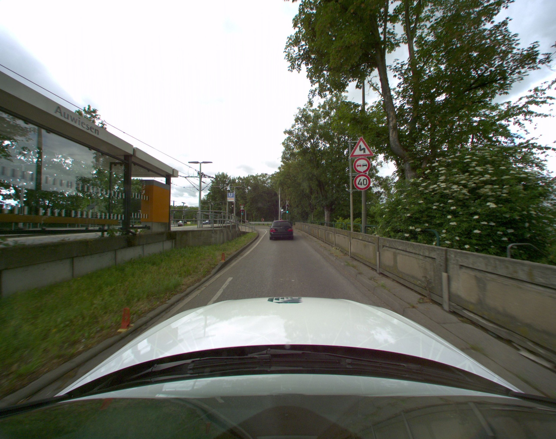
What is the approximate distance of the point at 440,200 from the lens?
7.31 metres

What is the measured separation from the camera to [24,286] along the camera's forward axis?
150 inches

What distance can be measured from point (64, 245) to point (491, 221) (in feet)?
36.6

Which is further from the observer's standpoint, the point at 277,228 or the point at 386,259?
the point at 277,228

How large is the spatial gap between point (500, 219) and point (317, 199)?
1807 cm

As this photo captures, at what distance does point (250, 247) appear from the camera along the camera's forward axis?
11.1m

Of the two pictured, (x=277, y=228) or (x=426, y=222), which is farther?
(x=277, y=228)

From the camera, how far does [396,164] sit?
8766 mm

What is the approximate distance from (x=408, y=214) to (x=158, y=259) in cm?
857

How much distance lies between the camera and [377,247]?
5.21 metres

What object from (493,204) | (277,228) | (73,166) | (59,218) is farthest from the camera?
(73,166)

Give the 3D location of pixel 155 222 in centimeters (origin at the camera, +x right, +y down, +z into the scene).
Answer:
(-474, 17, 778)

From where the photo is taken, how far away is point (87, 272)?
4992mm

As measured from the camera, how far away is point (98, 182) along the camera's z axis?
79.4ft

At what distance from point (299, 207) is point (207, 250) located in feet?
98.8

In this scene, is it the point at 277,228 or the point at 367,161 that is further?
the point at 277,228

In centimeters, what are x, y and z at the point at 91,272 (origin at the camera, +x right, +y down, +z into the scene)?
(-466, 131, 508)

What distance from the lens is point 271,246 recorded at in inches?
454

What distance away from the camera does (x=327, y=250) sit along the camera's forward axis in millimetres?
8849

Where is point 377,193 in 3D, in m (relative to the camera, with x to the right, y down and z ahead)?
(10.92, -2.78, 23.83)

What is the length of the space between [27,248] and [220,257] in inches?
176

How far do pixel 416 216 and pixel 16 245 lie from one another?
10338 millimetres

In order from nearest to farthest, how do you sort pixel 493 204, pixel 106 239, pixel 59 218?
pixel 59 218 < pixel 106 239 < pixel 493 204
